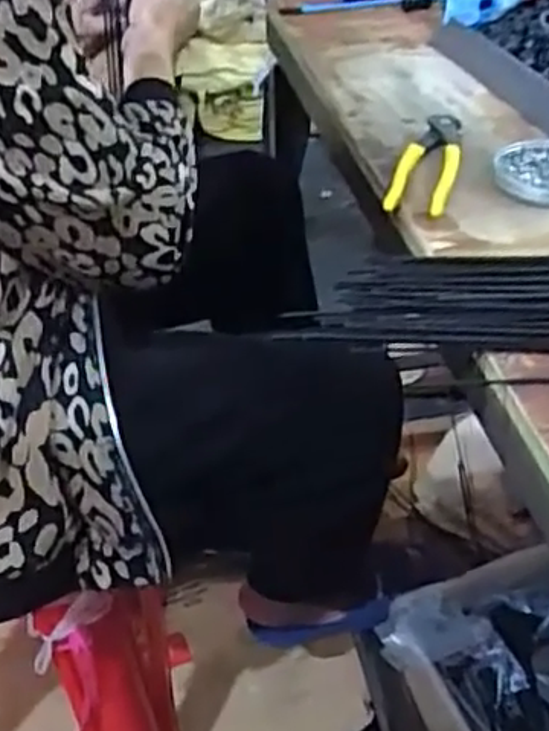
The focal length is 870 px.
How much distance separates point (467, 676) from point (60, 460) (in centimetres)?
53.6

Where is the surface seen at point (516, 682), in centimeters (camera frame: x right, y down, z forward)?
(26.1, 34.3, 93.6)

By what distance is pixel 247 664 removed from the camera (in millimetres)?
1167

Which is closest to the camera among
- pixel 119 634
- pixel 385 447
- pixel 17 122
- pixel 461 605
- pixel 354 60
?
pixel 17 122

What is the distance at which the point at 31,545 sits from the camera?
0.669 m

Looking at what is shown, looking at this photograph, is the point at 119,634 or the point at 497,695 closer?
the point at 497,695

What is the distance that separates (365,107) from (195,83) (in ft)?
4.876

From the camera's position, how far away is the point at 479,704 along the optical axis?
3.037ft

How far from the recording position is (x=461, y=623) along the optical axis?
3.198 ft

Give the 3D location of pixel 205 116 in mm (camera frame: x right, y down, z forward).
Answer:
(-183, -652, 2306)

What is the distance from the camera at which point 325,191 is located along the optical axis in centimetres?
210.5

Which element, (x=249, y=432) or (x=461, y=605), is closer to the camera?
(x=249, y=432)

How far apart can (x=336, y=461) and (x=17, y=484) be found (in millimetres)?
244

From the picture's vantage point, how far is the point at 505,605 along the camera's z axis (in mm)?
1004

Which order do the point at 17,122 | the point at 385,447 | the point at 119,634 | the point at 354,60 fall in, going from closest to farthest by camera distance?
the point at 17,122
the point at 385,447
the point at 354,60
the point at 119,634

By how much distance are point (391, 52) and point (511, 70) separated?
13.3 centimetres

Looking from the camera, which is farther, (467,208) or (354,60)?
(354,60)

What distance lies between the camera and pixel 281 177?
101.3 centimetres

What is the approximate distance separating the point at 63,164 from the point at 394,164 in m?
0.273

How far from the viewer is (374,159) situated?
2.405 ft

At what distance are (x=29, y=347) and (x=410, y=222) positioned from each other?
30.2cm

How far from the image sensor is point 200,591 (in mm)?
1238

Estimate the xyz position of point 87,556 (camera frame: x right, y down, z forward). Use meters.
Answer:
(-0.155, 0.158, 0.716)
